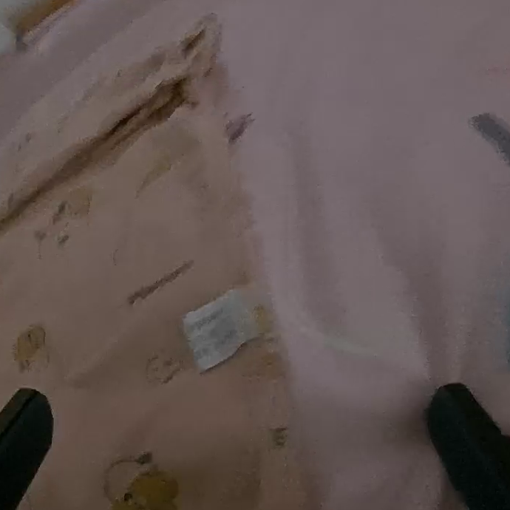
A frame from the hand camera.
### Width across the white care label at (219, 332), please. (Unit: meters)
0.024 m

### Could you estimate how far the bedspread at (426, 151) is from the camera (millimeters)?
139 mm

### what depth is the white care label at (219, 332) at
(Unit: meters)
0.135 m

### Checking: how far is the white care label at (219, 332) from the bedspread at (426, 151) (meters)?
0.089 m

